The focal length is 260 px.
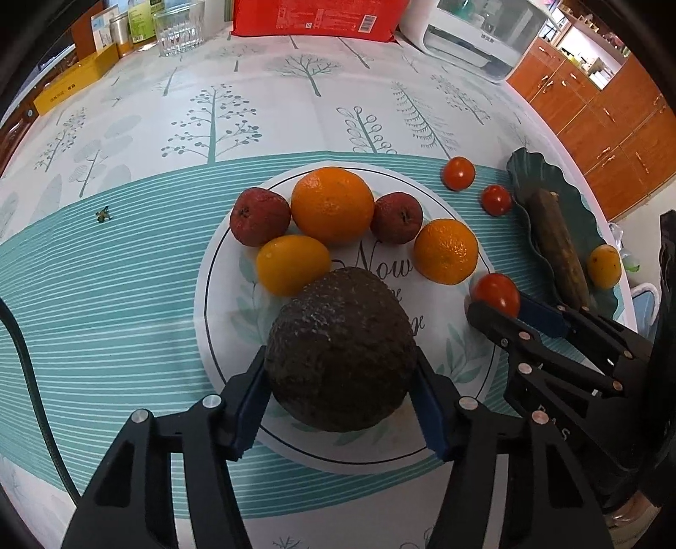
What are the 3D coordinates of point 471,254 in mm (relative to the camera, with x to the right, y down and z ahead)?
(78, -18, 134)

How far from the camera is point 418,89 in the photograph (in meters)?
0.25

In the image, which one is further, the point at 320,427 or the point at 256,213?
the point at 256,213

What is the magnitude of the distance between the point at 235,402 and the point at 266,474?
6.8 centimetres

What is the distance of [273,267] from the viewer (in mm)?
116

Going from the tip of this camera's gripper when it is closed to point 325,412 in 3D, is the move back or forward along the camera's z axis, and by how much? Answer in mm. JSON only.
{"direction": "back", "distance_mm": 50}

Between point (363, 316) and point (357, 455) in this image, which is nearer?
point (363, 316)

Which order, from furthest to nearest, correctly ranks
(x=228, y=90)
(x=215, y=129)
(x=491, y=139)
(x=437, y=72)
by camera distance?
(x=437, y=72)
(x=491, y=139)
(x=228, y=90)
(x=215, y=129)

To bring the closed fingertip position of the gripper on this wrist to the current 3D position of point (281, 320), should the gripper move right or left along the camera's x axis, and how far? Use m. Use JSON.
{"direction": "left", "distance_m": 0.019}

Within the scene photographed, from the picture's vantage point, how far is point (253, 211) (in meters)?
0.12

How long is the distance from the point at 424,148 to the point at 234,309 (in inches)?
8.18

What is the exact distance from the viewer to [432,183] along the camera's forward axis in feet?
0.63

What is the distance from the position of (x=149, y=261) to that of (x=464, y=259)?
185 millimetres

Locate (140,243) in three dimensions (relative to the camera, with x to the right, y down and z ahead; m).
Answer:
(-0.124, -0.027, 0.129)

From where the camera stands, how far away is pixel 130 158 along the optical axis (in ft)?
0.47

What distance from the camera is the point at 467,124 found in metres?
0.25

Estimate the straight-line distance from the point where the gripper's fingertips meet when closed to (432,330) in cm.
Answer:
6.3

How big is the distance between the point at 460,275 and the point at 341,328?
0.09 meters

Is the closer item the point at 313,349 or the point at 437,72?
the point at 313,349

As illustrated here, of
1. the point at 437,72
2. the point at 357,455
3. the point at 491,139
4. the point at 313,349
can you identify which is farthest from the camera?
the point at 437,72

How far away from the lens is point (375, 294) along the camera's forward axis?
0.09 metres

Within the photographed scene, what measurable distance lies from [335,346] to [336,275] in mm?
32

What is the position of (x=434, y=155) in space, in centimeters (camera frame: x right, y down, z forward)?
(9.0, -12.0, 20.5)

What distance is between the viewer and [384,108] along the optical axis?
0.710 feet

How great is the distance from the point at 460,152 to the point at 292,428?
0.28m

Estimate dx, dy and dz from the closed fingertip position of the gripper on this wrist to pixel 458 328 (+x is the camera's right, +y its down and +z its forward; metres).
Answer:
(0.079, -0.007, 0.023)

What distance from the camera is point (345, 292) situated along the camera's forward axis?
3.59 inches
